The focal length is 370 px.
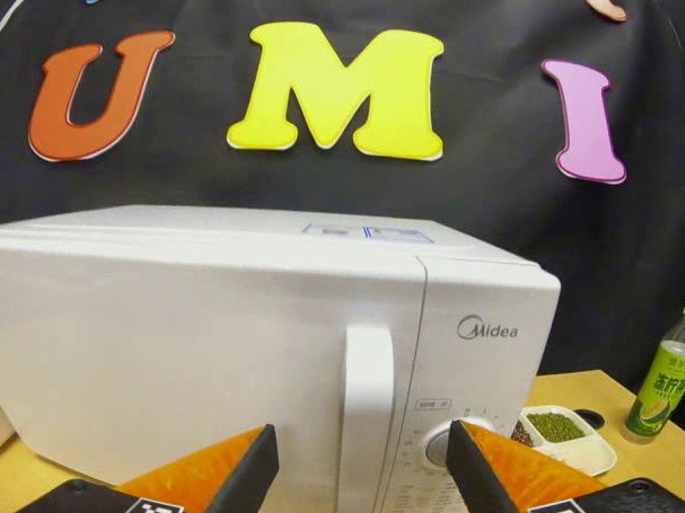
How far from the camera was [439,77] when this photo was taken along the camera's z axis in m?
0.533

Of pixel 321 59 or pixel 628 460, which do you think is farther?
pixel 321 59

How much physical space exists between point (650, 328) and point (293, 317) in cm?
86.8

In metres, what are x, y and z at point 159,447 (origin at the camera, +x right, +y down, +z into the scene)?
(-0.122, 0.136, 0.180)

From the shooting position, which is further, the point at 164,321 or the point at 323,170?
the point at 323,170

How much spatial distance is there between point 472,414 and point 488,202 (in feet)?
1.500

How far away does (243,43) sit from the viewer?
0.513 meters

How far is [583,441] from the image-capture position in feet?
0.942

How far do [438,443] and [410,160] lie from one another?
476 millimetres

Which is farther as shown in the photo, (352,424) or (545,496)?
(352,424)

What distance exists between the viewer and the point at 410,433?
0.177 m

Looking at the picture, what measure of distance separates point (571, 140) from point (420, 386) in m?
0.606

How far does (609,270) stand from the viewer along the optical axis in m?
0.574

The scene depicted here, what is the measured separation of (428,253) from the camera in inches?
7.34

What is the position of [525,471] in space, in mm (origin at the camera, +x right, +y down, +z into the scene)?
(61, 84, 91)

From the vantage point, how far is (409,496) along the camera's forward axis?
0.193 metres

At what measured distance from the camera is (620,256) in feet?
1.869

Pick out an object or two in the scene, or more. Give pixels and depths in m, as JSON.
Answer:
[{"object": "green-labelled bottle", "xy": [668, 373], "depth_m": 0.258}, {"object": "white microwave", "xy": [194, 362], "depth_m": 0.165}]
